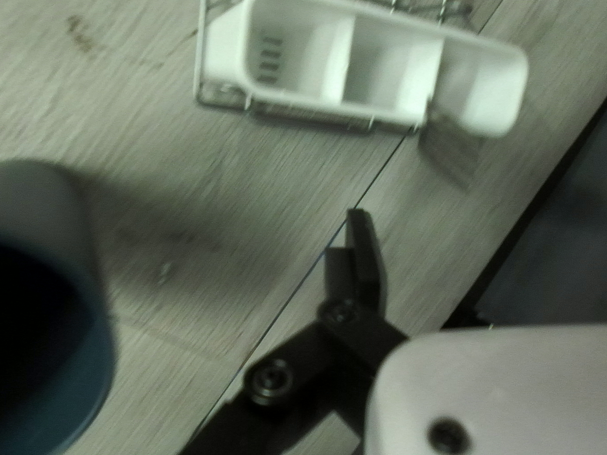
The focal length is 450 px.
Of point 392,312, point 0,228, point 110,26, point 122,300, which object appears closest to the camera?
point 0,228

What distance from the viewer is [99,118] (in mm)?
254

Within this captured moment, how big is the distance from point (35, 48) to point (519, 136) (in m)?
0.354

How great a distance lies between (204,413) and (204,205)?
0.534 feet

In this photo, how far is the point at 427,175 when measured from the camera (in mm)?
357

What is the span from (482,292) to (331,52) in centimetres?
37.6

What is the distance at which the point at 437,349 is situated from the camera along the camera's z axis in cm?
8.0

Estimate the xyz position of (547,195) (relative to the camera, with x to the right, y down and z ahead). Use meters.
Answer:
(0.252, -0.033, 0.465)

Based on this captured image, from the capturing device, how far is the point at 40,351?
0.190 metres

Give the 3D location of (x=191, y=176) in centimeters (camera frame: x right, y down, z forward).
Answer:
(-6.9, -3.2, 28.4)

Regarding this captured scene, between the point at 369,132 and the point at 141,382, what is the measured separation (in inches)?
9.21

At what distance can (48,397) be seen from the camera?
0.165 meters

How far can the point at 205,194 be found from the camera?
0.291 meters

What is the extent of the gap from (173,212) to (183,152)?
38 millimetres

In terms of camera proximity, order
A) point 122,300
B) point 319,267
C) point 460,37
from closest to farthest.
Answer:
point 460,37, point 122,300, point 319,267

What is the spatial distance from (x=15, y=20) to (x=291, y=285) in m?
0.227

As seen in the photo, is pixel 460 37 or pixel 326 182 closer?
pixel 460 37

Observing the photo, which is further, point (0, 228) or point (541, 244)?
point (541, 244)

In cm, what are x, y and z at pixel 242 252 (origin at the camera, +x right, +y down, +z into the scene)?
(-4.2, 1.7, 31.5)

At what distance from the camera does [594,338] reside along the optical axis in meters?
0.080

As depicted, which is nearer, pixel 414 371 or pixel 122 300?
pixel 414 371

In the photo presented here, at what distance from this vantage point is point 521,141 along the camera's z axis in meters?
0.388

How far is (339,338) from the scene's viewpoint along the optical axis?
101 mm
